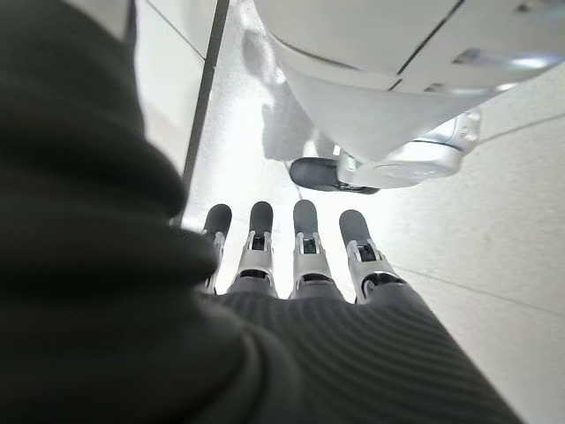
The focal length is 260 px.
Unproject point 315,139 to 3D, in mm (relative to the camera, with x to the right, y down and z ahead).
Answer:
(108, -142, 497)

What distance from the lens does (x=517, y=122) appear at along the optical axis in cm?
41.0

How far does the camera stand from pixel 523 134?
0.410m

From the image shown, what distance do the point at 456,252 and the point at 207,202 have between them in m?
0.485

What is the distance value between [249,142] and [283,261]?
0.841 ft

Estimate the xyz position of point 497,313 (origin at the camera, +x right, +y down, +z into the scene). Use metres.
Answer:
(0.420, 0.174, 0.453)

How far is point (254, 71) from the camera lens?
507 millimetres

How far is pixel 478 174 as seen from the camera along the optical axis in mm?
437

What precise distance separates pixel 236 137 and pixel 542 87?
20.18 inches

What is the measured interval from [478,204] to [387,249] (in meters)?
0.165

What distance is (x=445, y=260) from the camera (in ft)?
1.541

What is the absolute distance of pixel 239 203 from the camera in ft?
1.825

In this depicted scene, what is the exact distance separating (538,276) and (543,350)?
136 millimetres

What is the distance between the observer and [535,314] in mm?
434

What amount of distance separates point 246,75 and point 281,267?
39.0 cm

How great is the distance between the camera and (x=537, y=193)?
41.4 centimetres

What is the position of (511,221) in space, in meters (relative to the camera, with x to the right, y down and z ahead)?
(0.422, 0.012, 0.431)

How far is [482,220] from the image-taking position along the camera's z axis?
444 mm
